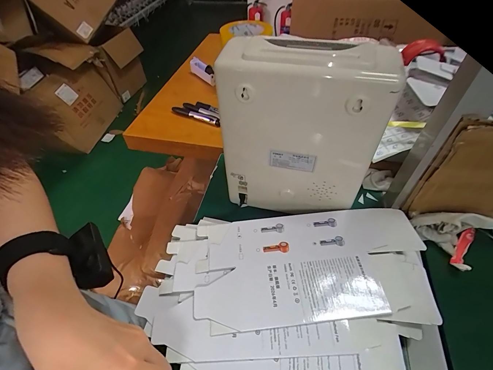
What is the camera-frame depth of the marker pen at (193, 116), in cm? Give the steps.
Edge pixels: (171, 108), (220, 123)
Physical size parallel to the image plane: about 11.3 cm
Apparent size = sqrt((220 - 171)^2 + (123 - 108)^2) = 51 px
Focal length: about 270 px
Depth = focal length * physical size / apparent size = 270 * 11.3 / 51 = 59.8 cm
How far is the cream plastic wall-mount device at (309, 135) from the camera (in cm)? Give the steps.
Edge pixels: (215, 83), (405, 83)
Physical size parallel to the image plane: about 25.2 cm
Apparent size = 405 - 215 = 190 px
Depth = focal length * physical size / apparent size = 270 * 25.2 / 190 = 35.8 cm
